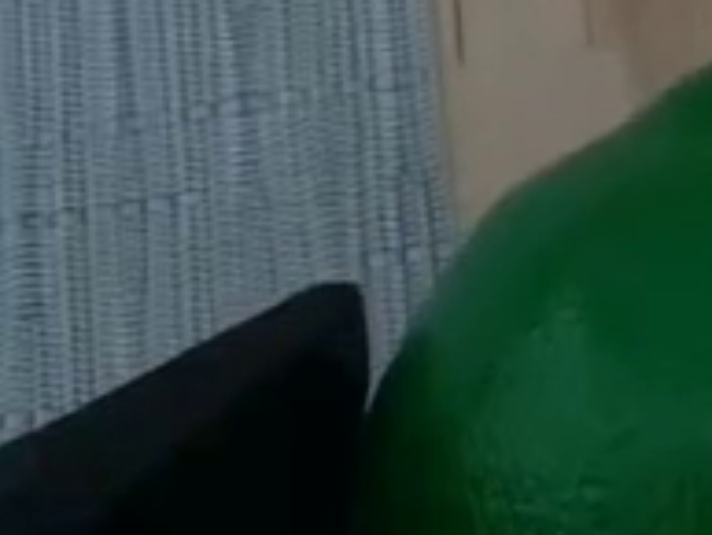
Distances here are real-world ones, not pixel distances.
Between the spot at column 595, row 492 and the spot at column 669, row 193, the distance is 0.023 m.
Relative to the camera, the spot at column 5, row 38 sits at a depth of 0.172 m.
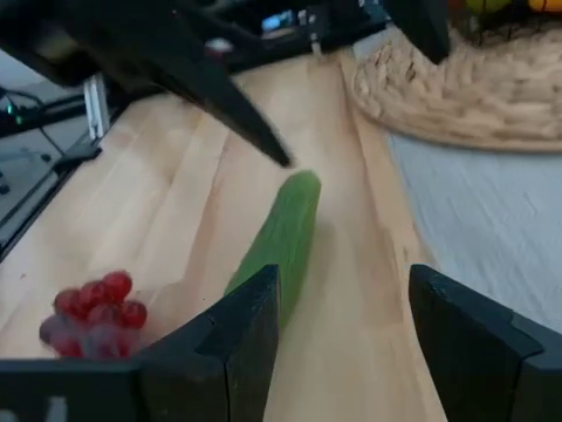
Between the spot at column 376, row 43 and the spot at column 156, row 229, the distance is 0.362 m.
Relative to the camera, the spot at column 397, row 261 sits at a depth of 0.218 m.
